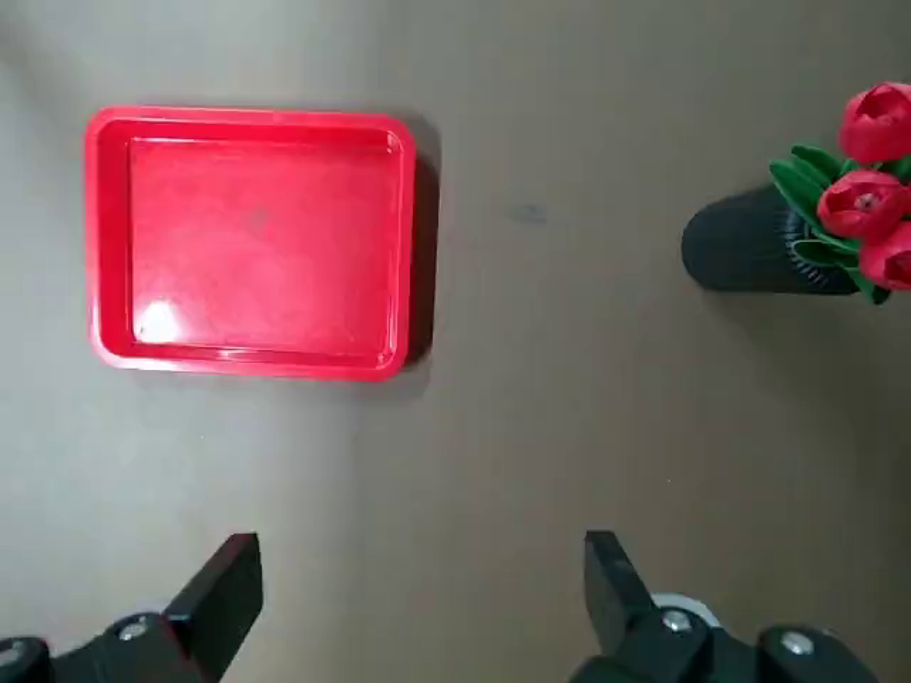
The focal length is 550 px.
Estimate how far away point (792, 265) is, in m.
0.386
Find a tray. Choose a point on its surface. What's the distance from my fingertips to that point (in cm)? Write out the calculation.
Where the fingertips would meet: at (427, 537), depth ≈ 15.6 cm
Tray: at (248, 234), depth ≈ 57.8 cm
Forward = object depth - fingertip depth = 57.8 - 15.6 = 42.2 cm
Right of the fingertips ≈ -21.1 cm
Down from the fingertips ≈ -17.0 cm
Distance = √(forward² + right² + down²) = √(42.2² + (-21.1)² + (-17.0)²) = 50.2 cm
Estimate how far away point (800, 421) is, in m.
0.585
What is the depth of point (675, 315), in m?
0.577
